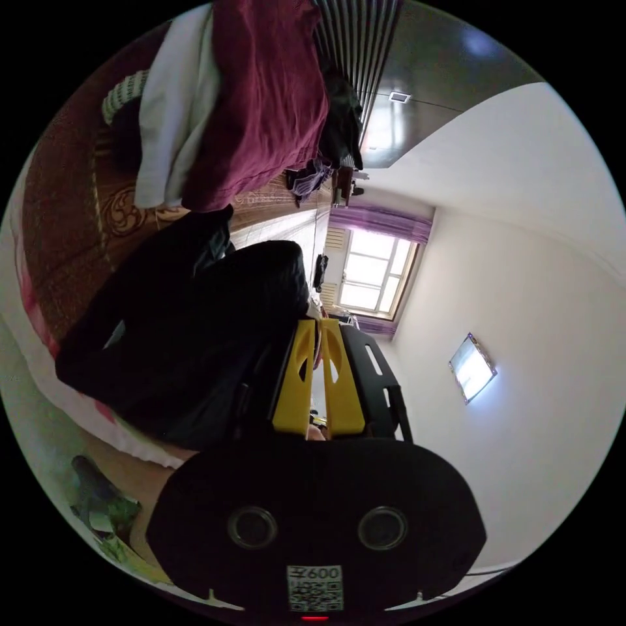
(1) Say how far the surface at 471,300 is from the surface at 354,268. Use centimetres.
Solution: 426.8
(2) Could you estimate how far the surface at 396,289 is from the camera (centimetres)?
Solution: 701.3
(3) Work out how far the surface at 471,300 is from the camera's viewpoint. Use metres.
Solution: 3.399
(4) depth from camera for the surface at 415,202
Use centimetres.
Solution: 485.1
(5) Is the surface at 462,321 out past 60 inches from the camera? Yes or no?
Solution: yes
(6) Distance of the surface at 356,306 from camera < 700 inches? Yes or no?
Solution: yes
